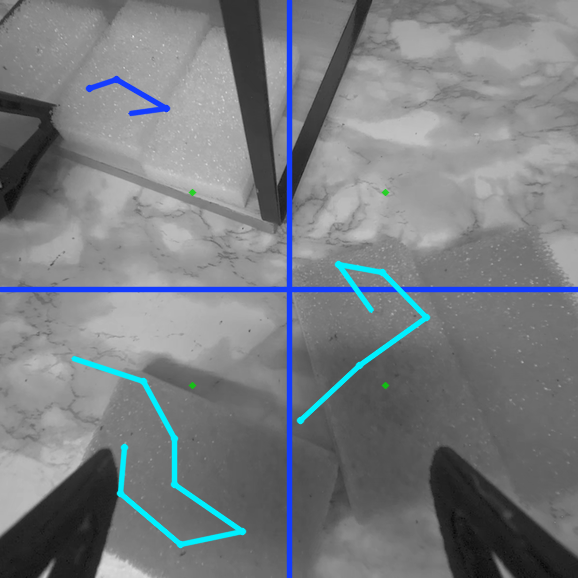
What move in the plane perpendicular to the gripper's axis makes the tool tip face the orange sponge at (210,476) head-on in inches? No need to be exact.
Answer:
Shift it 1in left and 2in down.
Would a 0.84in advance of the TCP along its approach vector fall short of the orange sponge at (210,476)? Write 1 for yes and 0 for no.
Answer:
1
